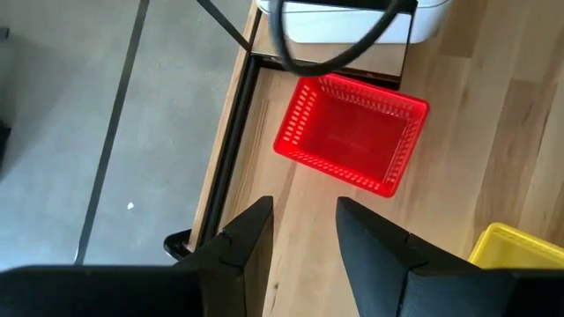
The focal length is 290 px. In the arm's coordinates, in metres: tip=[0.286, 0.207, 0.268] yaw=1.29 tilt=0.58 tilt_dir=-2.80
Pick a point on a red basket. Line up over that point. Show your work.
Red basket: at (352, 132)
Going straight down, the gripper lands at: (370, 198)
Offset right in the picture ~ -0.018 m
Offset up in the picture ~ 0.087 m
Picture right, in the arm's axes = (cos(yaw), sin(yaw)) = (cos(1.29), sin(1.29)) = (0.277, 0.961)
Picture up, in the arm's axes = (-sin(yaw), cos(yaw)) = (-0.961, 0.277)
Move = offset right * picture right + offset up * picture up = -0.018 * (0.277, 0.961) + 0.087 * (-0.961, 0.277) = (-0.089, 0.007) m
New position = tip + move = (0.286, 0.207) + (-0.089, 0.007) = (0.197, 0.214) m
Distance to move = sqrt((-0.089)**2 + 0.007**2) = 0.089 m
Lined up already (within 0.02 m)? 0.089 >= 0.02, so no
